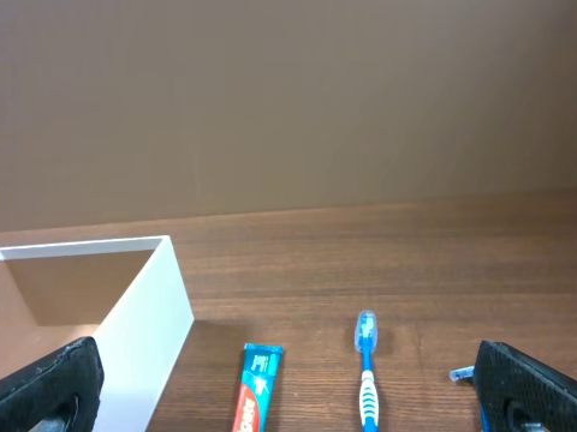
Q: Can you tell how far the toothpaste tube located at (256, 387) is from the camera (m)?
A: The toothpaste tube located at (256, 387) sits about 0.300 metres away.
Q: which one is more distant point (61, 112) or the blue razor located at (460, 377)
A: Point (61, 112) is the farther one.
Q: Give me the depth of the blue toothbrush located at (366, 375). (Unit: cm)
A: Looks like 30.5 centimetres.
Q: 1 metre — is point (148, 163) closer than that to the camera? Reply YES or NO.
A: YES
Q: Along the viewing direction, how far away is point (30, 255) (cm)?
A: Estimated at 38.4 centimetres.
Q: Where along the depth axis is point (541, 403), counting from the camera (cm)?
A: Around 7.1 centimetres.
